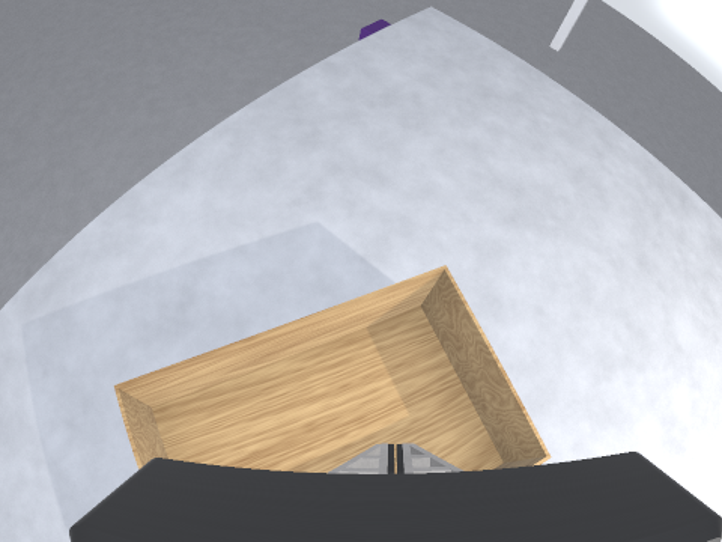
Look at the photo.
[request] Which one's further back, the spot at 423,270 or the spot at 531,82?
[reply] spot at 531,82
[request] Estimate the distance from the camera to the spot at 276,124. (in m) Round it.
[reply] 0.57
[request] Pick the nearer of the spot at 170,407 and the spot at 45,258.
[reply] spot at 170,407
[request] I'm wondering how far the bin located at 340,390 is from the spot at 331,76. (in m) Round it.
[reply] 0.47
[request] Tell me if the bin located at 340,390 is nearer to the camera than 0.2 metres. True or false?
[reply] False
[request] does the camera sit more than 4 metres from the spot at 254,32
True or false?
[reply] False
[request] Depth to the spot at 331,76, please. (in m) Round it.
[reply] 0.63
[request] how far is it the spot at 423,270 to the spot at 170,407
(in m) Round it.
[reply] 0.31
